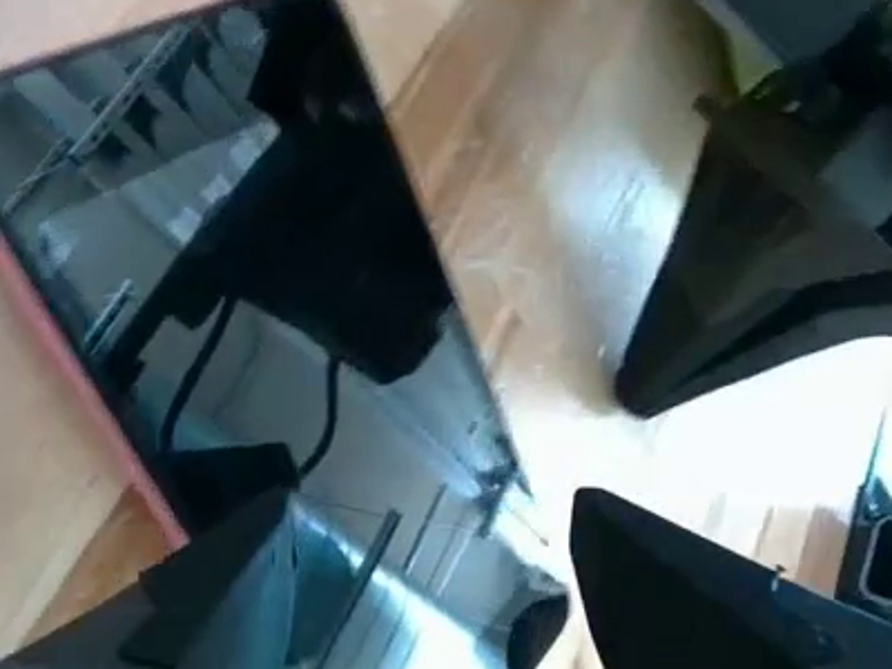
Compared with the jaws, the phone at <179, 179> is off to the left.
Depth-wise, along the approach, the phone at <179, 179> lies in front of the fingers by 2.6 centimetres.
